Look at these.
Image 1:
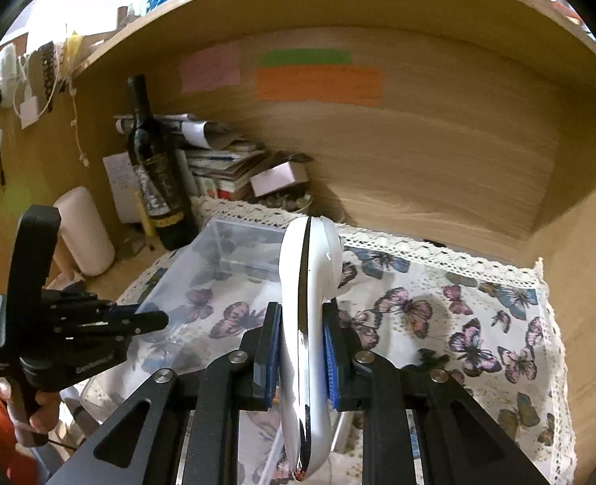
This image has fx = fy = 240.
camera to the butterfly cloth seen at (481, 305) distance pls around 25.2 cm
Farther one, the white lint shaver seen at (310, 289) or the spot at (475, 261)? the spot at (475, 261)
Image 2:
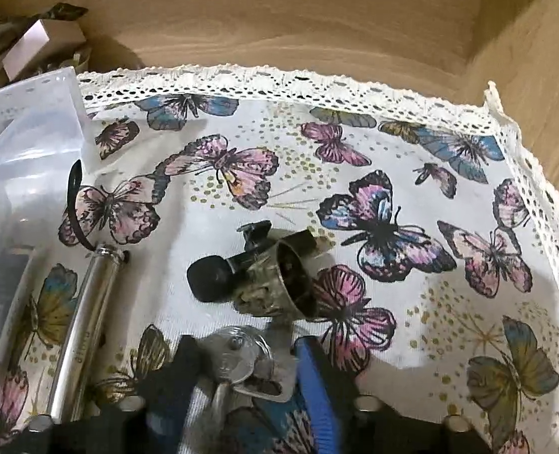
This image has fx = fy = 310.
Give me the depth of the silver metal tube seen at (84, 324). around 10.6 cm
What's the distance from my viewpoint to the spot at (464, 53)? around 25.8 cm
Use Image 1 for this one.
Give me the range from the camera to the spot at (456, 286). around 28.2 cm
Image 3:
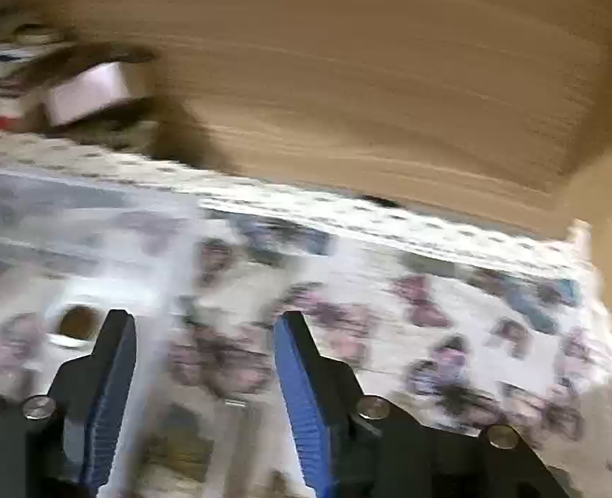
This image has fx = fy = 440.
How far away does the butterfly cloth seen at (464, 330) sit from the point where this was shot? around 31.2 cm
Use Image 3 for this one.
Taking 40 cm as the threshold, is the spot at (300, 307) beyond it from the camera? no
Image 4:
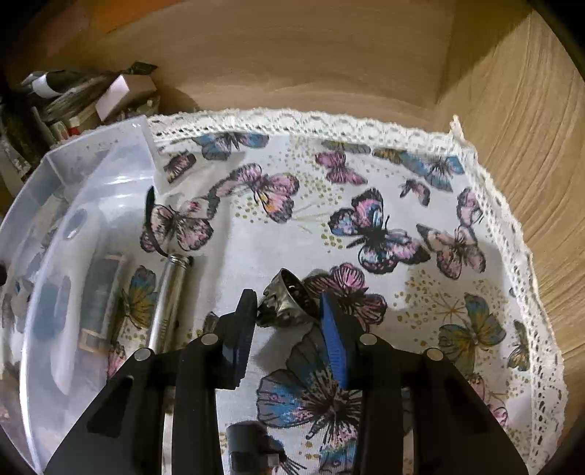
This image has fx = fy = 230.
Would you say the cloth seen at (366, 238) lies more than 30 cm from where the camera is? no
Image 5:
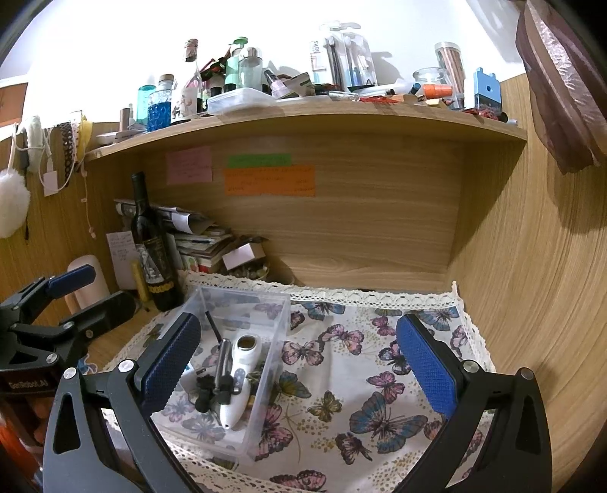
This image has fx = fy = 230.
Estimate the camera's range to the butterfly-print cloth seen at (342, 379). around 28.7 cm
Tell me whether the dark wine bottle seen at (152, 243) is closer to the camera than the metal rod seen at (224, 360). no
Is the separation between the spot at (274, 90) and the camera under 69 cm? yes
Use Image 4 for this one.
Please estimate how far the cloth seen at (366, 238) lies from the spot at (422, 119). around 25.9 cm
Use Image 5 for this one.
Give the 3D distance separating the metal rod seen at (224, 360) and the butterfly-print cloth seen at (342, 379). around 16.9 cm
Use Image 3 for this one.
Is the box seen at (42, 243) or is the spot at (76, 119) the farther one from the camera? the spot at (76, 119)
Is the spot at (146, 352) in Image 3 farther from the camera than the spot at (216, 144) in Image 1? no
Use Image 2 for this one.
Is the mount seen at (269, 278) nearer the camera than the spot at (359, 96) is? yes
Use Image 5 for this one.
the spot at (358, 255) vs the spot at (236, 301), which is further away the spot at (358, 255)
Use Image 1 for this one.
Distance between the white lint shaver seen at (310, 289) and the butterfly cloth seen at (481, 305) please around 29.0 cm
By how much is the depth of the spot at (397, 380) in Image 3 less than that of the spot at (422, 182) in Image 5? 13.2 cm
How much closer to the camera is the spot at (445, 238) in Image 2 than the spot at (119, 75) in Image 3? 15.2 cm
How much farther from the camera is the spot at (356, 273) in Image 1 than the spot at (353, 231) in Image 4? 15.3 cm
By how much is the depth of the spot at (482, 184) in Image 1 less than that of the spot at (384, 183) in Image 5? 13.2 cm
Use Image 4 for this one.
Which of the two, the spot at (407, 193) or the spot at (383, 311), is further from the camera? the spot at (407, 193)
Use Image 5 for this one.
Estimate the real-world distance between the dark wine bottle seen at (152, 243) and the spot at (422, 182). around 53.7 cm
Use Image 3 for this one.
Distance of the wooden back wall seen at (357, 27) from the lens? around 34.0 cm
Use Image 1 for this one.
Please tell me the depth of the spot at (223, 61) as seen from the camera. around 33.1 cm
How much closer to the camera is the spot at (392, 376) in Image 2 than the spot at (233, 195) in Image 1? 25.3 cm
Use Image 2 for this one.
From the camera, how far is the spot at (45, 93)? around 13.9 cm
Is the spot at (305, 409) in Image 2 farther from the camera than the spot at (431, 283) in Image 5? no
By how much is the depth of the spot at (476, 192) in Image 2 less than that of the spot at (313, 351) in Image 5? 14.2 cm
